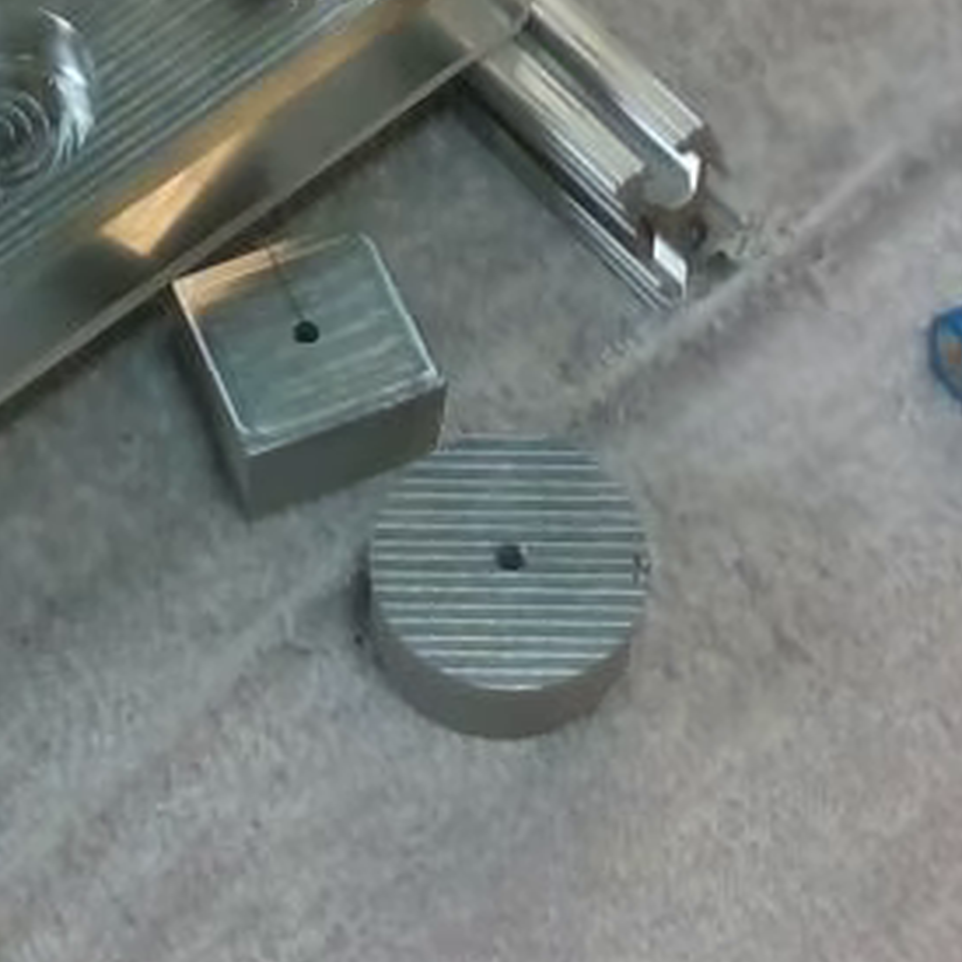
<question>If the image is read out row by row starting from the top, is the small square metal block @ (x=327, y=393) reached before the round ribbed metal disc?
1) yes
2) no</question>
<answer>1</answer>
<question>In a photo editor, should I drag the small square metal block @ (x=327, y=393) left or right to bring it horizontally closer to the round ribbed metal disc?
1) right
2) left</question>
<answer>1</answer>
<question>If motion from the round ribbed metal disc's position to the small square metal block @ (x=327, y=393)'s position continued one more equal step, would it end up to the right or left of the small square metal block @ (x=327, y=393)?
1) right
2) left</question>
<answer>2</answer>
